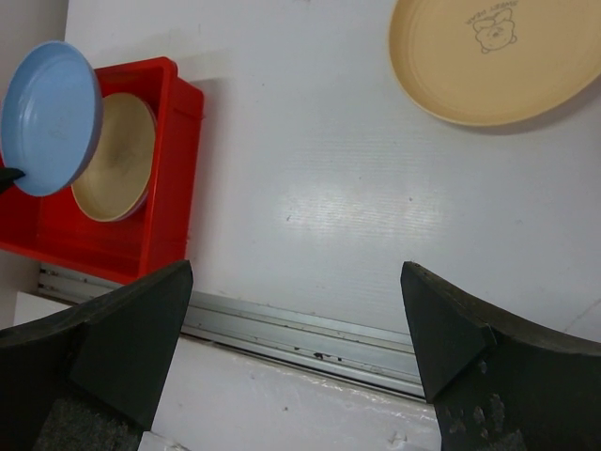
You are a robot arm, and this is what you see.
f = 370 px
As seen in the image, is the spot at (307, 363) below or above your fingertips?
below
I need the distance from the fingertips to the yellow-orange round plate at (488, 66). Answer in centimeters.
31.0 centimetres
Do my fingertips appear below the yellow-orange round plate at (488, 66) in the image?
yes
